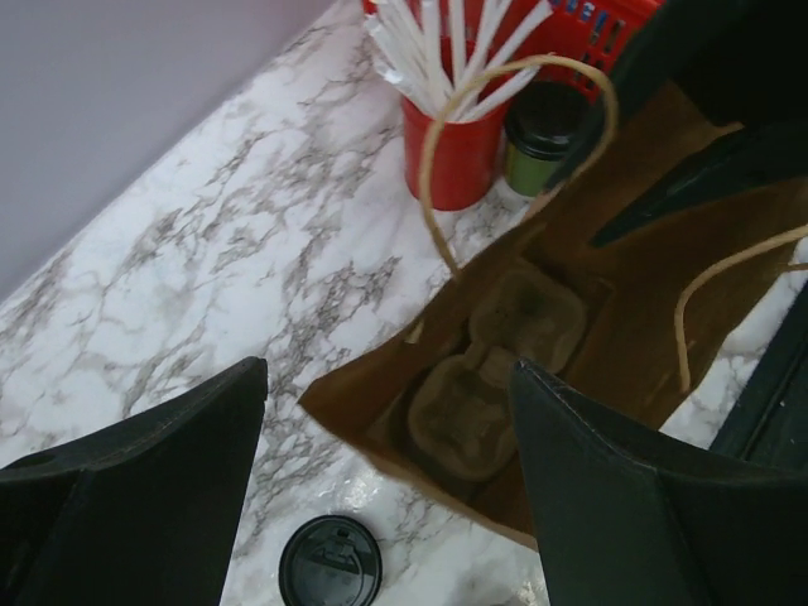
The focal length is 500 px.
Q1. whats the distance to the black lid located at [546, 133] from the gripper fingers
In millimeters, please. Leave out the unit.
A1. 410

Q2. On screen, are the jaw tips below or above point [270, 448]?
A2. above

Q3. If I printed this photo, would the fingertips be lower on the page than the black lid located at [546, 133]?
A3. yes

